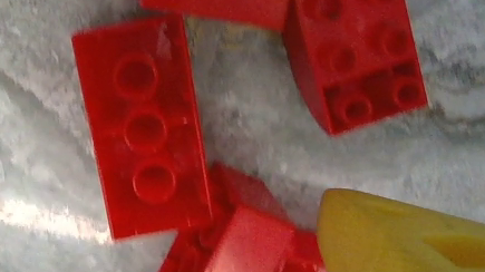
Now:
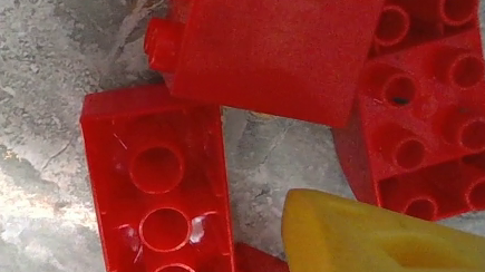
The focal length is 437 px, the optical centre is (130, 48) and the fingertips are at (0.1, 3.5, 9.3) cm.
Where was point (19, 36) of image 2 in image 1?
out of view
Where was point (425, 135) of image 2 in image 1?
[357, 46]
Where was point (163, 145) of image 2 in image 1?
[140, 59]
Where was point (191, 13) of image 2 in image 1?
out of view
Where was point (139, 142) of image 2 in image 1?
[121, 57]
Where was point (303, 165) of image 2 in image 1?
[266, 90]
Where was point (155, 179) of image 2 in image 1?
[135, 89]
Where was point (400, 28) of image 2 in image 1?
out of view
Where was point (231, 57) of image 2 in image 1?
out of view
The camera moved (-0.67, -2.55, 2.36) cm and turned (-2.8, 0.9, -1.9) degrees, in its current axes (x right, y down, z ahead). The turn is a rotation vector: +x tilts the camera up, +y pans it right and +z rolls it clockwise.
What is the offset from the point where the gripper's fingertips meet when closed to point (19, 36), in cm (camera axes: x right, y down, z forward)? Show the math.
In image 1: out of view, so can't triangulate
Depth ≈ 11.6 cm
Right of the camera = (x − centre x) × depth ÷ focal length = (19 − 130) × 11.6 ÷ 437 = -2.9 cm
Down from the camera = (y − centre y) × depth ÷ focal length = (36 − 48) × 11.6 ÷ 437 = -0.3 cm
Offset = (right, down, depth) − fingertips = (-2.9, -0.3, 11.6) − (0.1, 3.5, 9.3) = (-3.0, -3.8, 2.3) cm
Between the fingers? no
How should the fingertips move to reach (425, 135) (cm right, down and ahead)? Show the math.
In image 1: (357, 46)
Lens distortion: small
Without the rotation = (357, 46) rotated by (2.8, -0.9, 1.9) degrees = (349, 32)
Shift in y = 32 − 135 = -103 px
Pixels from centre = 32 − 48 = -16 px
Depth = (focal length × move down − pixels from centre × move ahead) ÷ shift = (437 × (-2.55) − (-16) × 2.36) ÷ (-103) = (-1114.35 − (-37.76)) ÷ (-103) = -1076.59 ÷ (-103) = 10.5 cm
Right of the camera = (x − centre x) × depth ÷ focal length = (425 − 130) × 10.5 ÷ 437 = 7.1 cm
Down from the camera = (y − centre y) × depth ÷ focal length = (135 − 48) × 10.5 ÷ 437 = 2.1 cm
Offset = (right, down, depth) − fingertips = (7.1, 2.1, 10.5) − (0.1, 3.5, 9.3) = (7.0, -1.4, 1.2) cm
Between the fingers? no
